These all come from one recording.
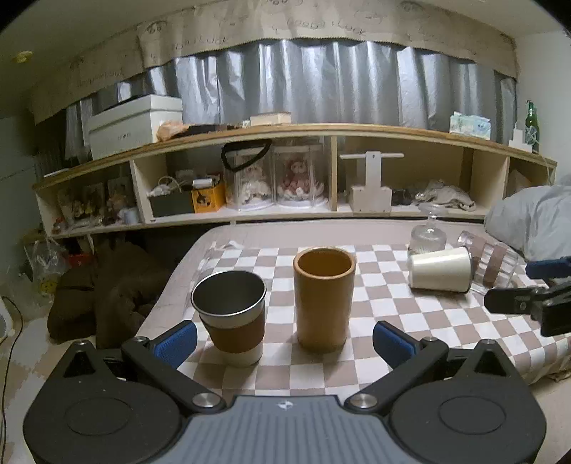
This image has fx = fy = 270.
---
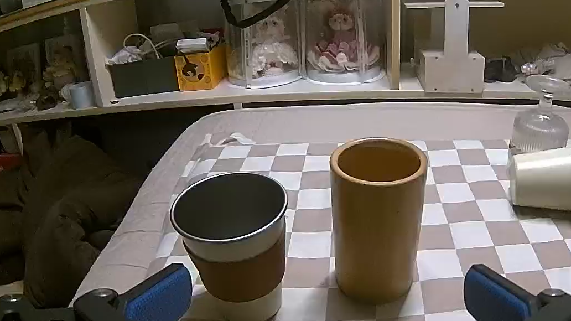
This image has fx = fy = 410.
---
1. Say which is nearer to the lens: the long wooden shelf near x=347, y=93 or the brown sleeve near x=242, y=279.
brown sleeve
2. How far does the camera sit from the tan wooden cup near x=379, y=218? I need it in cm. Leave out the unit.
28.7
